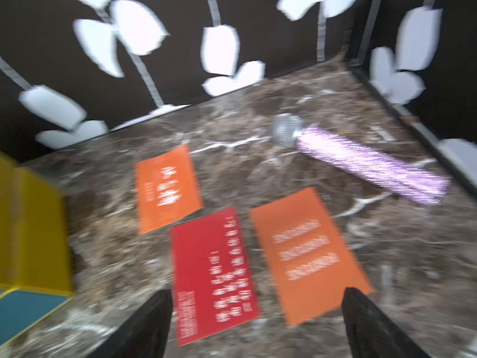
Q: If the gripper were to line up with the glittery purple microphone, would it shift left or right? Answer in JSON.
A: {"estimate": "right"}
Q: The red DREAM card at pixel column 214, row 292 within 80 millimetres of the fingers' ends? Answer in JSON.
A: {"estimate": false}
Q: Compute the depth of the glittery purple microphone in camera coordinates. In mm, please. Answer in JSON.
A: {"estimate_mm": 277}
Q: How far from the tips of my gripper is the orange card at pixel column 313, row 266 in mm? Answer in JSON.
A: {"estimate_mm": 174}
